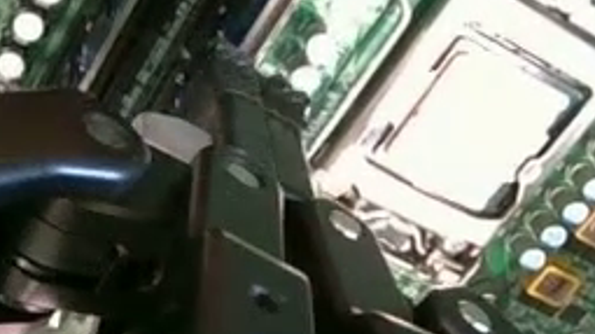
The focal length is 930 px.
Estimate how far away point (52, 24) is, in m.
0.182
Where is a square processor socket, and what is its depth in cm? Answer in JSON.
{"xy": [493, 87], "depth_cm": 19.5}
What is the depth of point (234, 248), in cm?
9.9
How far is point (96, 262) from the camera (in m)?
0.110
